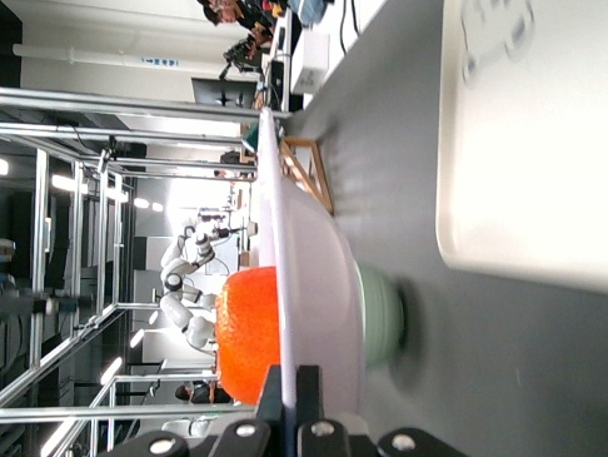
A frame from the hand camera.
**Question:** Does the camera see the surface at (65, 99) at a greater distance than the orange? Yes or no? It may not be in the frame, in which case answer 'none'.
**Answer:** Yes.

**Question:** Which one's further back, the surface at (233, 324) or the plate at (312, 291)? It may not be in the frame, in which case answer 'none'.
**Answer:** The surface at (233, 324).

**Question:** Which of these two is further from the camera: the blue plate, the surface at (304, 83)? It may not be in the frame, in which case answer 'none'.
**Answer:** none

**Question:** I want to know how far the surface at (409, 6) is from the camera.
**Answer:** 57.9 centimetres.

